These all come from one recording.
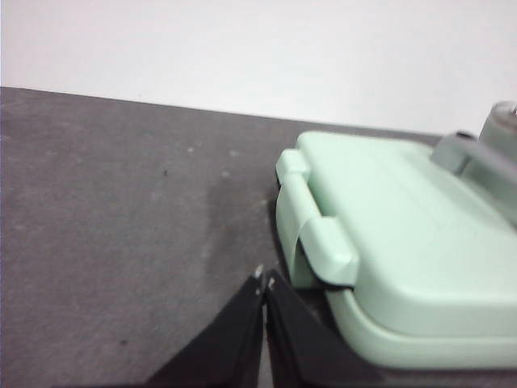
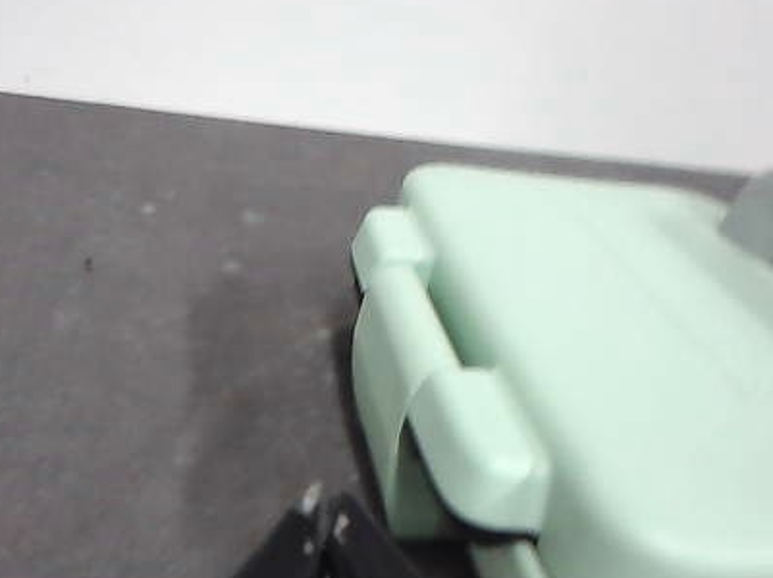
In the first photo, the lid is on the right.
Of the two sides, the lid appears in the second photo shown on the right.
